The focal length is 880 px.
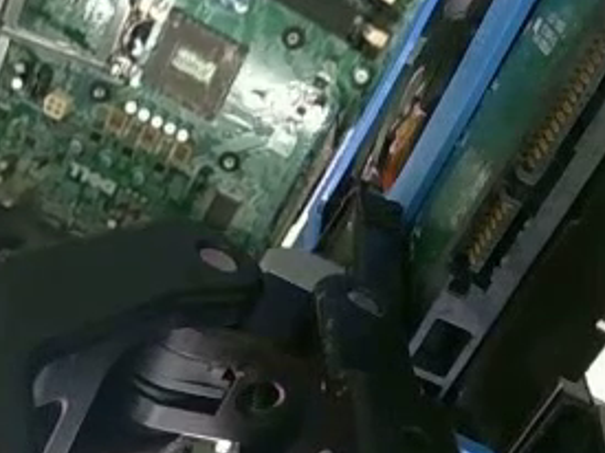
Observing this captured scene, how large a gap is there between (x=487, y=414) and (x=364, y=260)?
0.031m

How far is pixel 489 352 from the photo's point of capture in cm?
12.8

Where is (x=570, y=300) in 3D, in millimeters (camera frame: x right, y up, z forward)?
(39, -11, 124)

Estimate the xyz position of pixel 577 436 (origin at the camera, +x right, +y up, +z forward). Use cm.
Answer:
(4.0, -3.1, 12.2)

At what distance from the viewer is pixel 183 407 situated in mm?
110

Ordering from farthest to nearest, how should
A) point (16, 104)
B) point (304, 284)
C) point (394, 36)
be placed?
point (16, 104)
point (394, 36)
point (304, 284)

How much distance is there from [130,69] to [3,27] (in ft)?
0.201

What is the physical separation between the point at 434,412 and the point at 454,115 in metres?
0.071

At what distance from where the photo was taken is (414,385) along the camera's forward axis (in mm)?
97

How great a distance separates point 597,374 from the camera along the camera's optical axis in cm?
52.6

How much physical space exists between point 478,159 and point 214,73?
13.42 inches

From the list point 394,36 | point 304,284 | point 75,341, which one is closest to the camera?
point 75,341

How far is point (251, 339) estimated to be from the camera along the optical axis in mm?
115

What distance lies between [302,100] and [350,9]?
0.055 m

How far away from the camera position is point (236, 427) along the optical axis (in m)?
0.109

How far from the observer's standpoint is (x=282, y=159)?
18.83 inches

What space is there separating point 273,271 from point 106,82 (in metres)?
0.374

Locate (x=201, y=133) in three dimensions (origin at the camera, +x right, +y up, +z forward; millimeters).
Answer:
(-52, 48, 477)

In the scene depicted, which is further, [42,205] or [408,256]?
[42,205]

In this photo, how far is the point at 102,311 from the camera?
0.093m

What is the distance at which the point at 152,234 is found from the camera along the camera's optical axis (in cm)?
11.2

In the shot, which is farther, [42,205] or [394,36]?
[42,205]
